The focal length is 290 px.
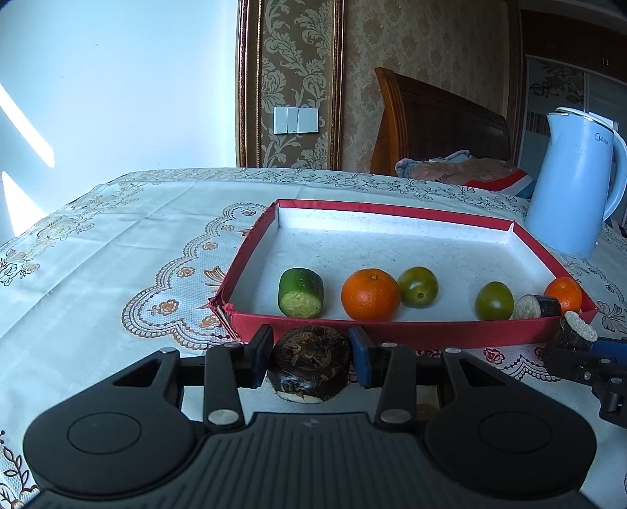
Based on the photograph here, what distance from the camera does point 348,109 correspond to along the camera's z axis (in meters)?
1.068

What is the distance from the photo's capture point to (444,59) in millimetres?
1285

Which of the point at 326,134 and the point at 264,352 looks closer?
the point at 264,352

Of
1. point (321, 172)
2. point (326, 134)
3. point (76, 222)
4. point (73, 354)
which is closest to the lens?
point (73, 354)

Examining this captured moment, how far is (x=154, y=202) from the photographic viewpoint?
1.426ft

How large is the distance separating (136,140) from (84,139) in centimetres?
16.8

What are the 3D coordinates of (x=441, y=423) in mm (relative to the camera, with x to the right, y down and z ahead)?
(30, 37, 54)

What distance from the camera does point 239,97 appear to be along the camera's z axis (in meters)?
0.754

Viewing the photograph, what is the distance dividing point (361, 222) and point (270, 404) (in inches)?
9.50

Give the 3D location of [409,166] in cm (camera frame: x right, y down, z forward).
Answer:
(41.6, -39.4, 113.5)

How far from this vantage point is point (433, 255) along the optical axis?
0.302m

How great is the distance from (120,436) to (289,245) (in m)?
0.271

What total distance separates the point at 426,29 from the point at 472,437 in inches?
69.19

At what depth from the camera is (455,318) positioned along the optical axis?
0.708 feet

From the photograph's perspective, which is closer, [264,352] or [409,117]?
[264,352]

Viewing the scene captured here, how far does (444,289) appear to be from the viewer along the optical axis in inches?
9.87

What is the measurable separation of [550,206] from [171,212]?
23.27 inches

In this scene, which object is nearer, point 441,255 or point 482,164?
point 441,255

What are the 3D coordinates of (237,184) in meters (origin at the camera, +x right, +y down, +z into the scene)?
(-0.132, -0.138, 0.509)

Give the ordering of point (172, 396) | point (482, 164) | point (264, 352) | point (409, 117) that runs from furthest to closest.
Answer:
point (482, 164) → point (409, 117) → point (264, 352) → point (172, 396)

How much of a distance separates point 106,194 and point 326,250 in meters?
0.492

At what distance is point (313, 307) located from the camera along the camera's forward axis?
19.9cm

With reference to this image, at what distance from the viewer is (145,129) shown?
2.271 feet
